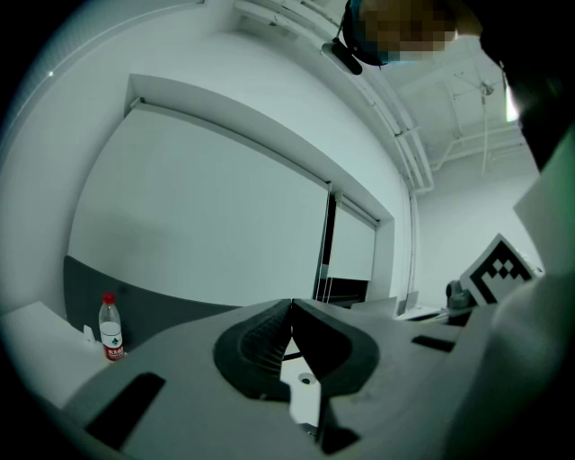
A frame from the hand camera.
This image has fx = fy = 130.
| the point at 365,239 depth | 116.6 cm |
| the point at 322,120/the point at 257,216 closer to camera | The point at 257,216 |
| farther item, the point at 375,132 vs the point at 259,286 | The point at 375,132 |
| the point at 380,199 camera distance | 102.8 cm |
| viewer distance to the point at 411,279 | 153.2 cm |
